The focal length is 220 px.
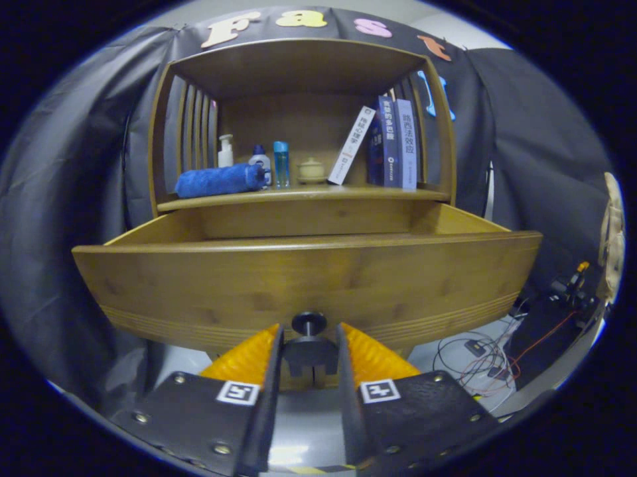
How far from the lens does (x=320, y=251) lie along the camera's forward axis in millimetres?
140

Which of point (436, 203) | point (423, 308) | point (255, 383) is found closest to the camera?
point (255, 383)

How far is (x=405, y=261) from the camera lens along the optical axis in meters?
0.146

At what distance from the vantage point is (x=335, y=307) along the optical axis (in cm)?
15.5

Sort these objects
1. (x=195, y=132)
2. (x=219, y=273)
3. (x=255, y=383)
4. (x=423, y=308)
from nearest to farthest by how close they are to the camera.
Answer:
(x=255, y=383)
(x=219, y=273)
(x=423, y=308)
(x=195, y=132)

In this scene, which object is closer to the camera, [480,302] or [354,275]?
[354,275]

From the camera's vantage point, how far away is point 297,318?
0.494ft

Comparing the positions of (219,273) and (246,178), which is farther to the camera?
(246,178)

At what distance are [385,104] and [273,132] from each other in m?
0.359

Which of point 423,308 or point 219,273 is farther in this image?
point 423,308

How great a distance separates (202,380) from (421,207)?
0.459 meters

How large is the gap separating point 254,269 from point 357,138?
47.0cm

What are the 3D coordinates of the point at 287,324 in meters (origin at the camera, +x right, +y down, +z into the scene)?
(-0.024, 0.077, 0.157)

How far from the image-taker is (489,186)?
83.4cm

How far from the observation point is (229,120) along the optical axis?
57.1 centimetres

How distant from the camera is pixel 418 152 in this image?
1.421 ft

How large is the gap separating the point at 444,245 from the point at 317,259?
9.6 cm

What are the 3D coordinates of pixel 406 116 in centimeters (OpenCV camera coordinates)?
(20.1, -31.9, 39.1)

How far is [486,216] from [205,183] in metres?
1.226

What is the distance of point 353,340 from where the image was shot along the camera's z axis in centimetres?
11.8

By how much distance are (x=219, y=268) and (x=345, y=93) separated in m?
0.716

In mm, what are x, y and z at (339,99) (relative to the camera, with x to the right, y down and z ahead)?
(74, -532, 576)

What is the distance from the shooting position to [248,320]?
0.156 meters
